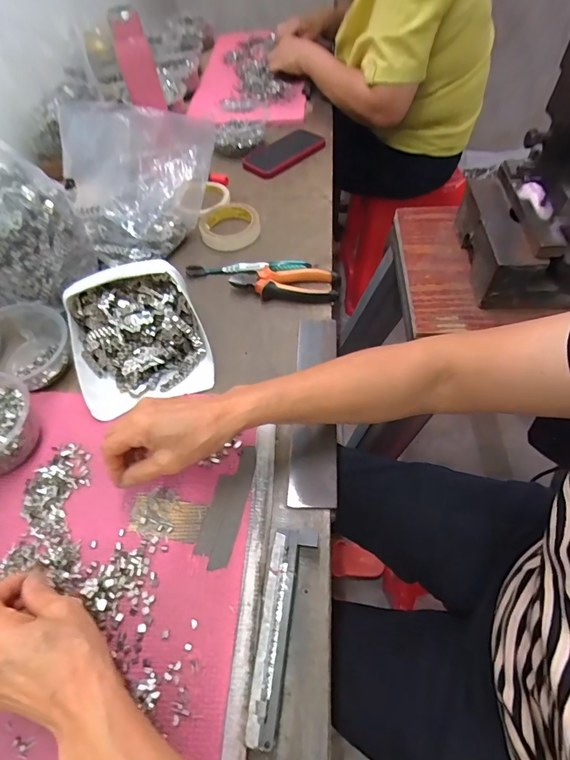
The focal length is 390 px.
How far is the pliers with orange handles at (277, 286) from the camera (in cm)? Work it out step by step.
Edge pixels: (230, 284), (339, 284)
Real size ≈ 15.6 cm
Apparent size = 339 − 230 = 109 px
Depth = focal length × real size / apparent size = 390 × 15.6 / 109 = 55.8 cm
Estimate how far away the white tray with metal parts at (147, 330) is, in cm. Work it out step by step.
Edge pixels: (120, 265), (161, 397)
Real size ≈ 17.2 cm
Apparent size = √((161 − 120)² + (397 − 265)²) = 138 px
Depth = focal length × real size / apparent size = 390 × 17.2 / 138 = 48.6 cm
